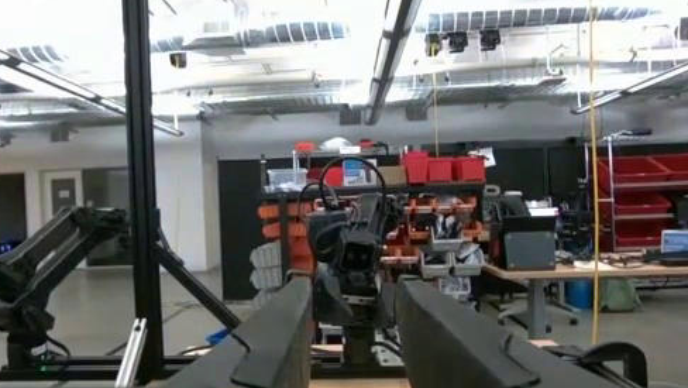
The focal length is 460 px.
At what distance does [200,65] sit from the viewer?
4.58 meters

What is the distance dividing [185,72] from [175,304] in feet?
7.71

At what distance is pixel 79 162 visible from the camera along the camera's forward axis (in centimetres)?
484.8

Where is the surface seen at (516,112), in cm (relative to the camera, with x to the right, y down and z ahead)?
(187.6, -88.9, 520.3)

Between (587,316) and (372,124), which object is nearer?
(587,316)

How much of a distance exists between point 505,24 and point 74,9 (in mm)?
3527

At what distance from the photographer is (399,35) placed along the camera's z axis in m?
3.70

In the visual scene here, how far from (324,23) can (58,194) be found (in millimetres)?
3441

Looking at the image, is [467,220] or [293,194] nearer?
[467,220]

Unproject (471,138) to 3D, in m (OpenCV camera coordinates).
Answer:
(1.382, -0.596, 5.157)

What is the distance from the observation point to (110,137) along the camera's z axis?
16.105 ft

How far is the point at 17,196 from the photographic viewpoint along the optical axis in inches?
185.24

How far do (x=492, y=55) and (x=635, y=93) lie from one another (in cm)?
177.8

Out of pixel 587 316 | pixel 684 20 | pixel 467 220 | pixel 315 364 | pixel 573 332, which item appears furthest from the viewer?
pixel 684 20

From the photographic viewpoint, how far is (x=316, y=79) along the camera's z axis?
4.85 meters

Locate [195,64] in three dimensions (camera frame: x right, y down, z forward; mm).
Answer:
(-1511, -1310, 4565)

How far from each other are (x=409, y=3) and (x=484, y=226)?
1778 millimetres

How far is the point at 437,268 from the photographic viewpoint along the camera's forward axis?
2.28 meters

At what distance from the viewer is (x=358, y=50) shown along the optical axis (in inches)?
171.50

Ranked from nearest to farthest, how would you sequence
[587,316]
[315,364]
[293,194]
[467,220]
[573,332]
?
[315,364]
[467,220]
[293,194]
[573,332]
[587,316]

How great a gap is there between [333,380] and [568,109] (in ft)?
17.30

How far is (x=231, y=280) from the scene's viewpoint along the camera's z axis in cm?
466.0
